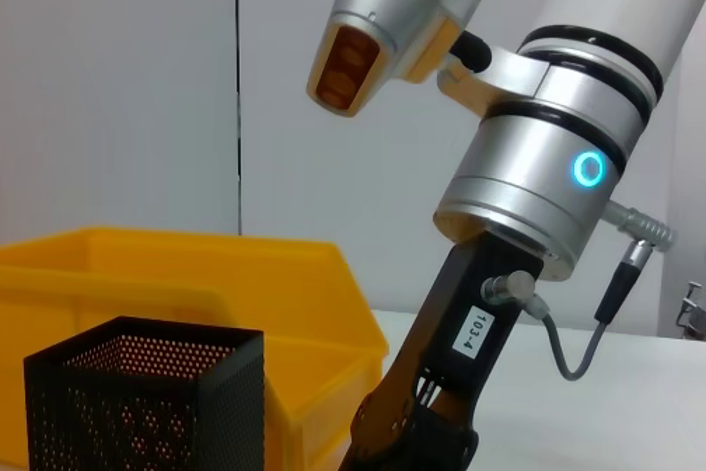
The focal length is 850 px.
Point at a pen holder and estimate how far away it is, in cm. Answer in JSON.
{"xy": [147, 408], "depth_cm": 30.0}
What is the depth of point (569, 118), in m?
0.30
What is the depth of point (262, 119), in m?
0.85
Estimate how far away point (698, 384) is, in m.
0.60
